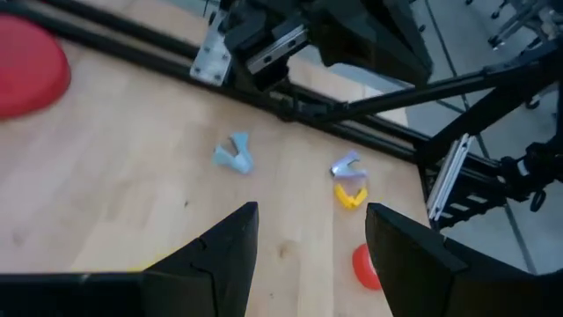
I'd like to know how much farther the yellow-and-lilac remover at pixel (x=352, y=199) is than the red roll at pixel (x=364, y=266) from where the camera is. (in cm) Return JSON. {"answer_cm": 5.8}
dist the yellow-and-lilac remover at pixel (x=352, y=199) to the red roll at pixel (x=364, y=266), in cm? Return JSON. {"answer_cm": 9.8}
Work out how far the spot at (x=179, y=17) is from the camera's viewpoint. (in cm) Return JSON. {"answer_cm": 50.5}
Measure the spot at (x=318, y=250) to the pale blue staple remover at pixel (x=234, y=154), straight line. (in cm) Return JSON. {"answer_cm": 17.4}
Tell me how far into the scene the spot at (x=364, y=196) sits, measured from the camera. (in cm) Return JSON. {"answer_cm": 43.8}
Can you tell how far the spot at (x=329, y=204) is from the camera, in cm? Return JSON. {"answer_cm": 42.0}
